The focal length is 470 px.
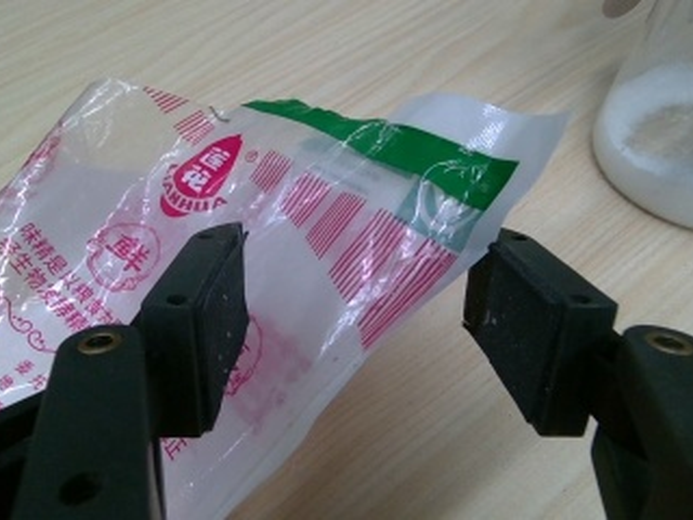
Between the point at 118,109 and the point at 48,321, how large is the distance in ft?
0.196

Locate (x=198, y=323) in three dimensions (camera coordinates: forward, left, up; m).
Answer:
(0.070, 0.023, -0.010)

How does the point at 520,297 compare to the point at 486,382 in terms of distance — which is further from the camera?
the point at 486,382

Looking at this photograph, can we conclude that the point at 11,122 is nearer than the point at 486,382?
No

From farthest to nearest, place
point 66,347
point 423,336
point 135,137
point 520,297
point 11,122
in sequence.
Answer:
point 11,122, point 423,336, point 135,137, point 520,297, point 66,347

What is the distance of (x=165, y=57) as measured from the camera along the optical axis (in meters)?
0.240

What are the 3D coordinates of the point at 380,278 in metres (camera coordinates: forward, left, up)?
(0.098, -0.007, -0.004)

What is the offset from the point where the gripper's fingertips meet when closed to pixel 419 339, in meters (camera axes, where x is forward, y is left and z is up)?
(0.041, -0.018, -0.019)

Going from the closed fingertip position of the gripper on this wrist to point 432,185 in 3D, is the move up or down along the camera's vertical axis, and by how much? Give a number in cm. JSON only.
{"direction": "up", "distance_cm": 2.3}

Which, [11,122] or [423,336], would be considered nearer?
[423,336]

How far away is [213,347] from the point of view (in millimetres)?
75

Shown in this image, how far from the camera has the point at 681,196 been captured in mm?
162

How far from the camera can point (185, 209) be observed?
0.407 feet

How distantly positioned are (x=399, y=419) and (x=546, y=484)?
0.043 m

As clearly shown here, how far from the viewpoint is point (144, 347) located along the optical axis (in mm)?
68

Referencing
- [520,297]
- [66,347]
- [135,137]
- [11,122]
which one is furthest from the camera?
[11,122]

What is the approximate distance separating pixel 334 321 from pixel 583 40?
0.214 metres

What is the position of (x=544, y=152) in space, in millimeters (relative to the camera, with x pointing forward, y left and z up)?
(93, -39, 21)

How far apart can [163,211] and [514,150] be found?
0.293 feet

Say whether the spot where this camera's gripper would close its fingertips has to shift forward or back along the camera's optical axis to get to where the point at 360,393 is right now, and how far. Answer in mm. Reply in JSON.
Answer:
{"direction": "forward", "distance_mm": 32}

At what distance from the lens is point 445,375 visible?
0.147 m

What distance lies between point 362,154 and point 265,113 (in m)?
0.039

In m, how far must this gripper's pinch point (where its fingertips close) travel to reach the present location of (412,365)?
0.048

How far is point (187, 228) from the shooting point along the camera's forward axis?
0.122 metres

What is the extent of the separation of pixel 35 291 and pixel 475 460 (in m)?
0.125

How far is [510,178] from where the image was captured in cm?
9.4

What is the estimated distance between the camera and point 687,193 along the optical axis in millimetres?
160
